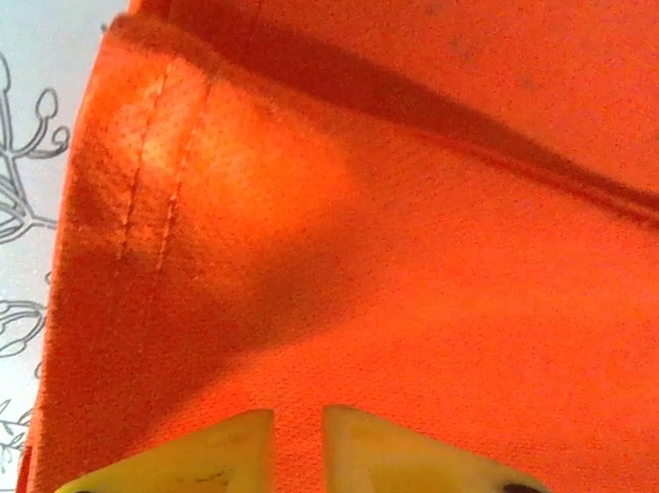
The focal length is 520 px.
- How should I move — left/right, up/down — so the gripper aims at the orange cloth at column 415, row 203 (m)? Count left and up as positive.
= [-0.022, 0.036]
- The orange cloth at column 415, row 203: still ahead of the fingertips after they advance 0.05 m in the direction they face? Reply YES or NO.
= NO.
